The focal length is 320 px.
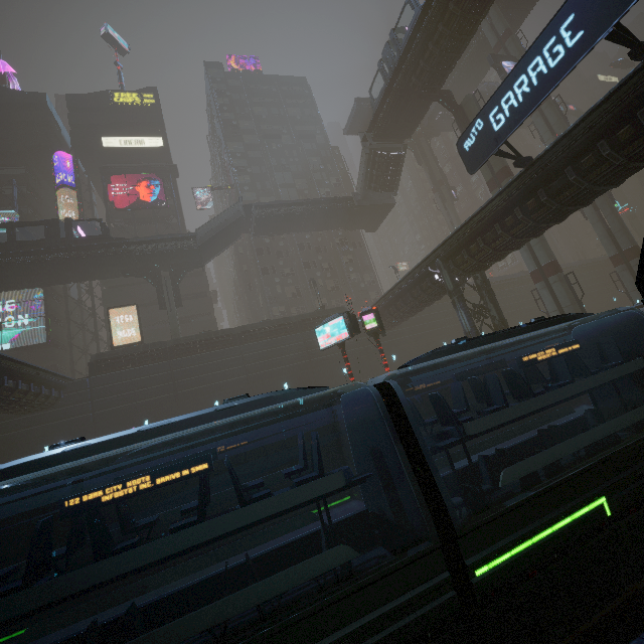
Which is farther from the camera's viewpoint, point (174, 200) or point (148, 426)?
point (174, 200)

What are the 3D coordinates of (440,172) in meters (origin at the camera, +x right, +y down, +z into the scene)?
(17.89, -22.61, 48.72)

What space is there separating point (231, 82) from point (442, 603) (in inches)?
2726

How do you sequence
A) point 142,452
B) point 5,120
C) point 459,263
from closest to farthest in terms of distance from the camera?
point 142,452 < point 459,263 < point 5,120

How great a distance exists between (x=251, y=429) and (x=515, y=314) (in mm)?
33792

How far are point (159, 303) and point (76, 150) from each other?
29404 mm

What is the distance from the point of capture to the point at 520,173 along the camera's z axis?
14633 mm

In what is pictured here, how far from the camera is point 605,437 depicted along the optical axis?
7.62 meters

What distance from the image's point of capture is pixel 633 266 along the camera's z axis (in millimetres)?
28688

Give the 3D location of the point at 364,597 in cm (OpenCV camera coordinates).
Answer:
(61, 395, 462)

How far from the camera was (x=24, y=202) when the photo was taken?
1570 inches

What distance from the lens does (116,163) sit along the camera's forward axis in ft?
148

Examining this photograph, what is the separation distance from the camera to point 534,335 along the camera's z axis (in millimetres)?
17281

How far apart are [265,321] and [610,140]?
26709 mm

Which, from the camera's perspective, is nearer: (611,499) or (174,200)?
(611,499)

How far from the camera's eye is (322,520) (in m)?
6.28

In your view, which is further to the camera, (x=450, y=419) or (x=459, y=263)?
(x=459, y=263)

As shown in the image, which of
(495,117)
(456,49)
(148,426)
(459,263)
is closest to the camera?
(148,426)

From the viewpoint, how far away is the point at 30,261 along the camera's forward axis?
28.1 metres

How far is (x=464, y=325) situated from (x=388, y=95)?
23342 mm

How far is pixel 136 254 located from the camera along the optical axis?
3108cm

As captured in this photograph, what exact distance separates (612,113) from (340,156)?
49.2m

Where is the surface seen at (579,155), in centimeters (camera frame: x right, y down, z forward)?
(1057, -685, 1324)
